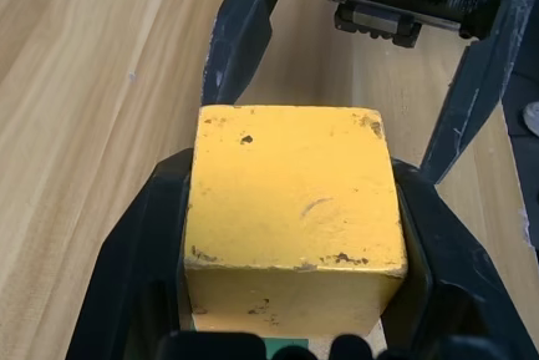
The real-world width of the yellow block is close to 40 mm.
